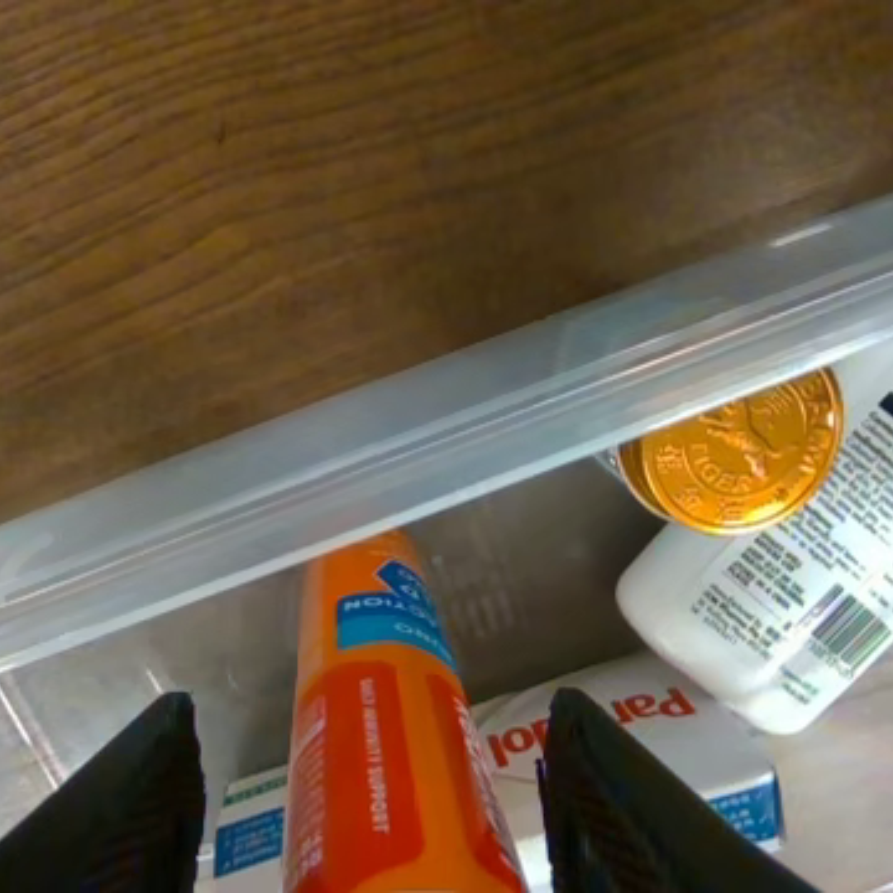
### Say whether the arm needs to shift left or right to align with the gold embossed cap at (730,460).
right

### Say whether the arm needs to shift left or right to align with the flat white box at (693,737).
right

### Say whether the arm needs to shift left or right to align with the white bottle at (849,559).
right

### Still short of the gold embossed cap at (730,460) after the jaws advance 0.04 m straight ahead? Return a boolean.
true

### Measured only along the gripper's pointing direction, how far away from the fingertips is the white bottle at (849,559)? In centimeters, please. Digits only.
7.6

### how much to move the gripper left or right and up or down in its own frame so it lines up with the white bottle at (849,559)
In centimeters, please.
10.3 right; 2.6 down

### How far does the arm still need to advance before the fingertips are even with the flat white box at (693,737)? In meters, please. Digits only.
0.057

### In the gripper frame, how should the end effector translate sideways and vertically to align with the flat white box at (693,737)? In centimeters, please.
6.9 right; 6.0 down

